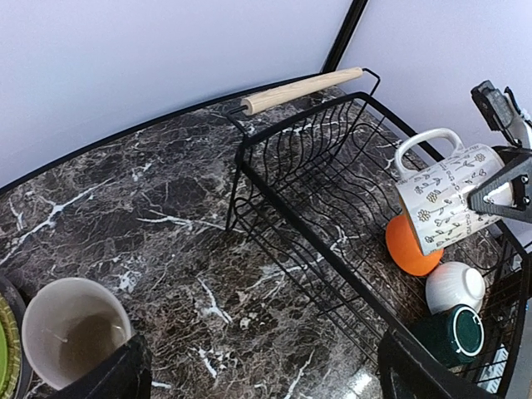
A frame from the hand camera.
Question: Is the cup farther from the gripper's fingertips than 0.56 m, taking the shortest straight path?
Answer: No

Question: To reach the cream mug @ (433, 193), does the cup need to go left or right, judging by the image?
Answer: right

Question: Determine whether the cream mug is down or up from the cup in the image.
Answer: up

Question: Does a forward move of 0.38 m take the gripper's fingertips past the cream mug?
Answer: Yes

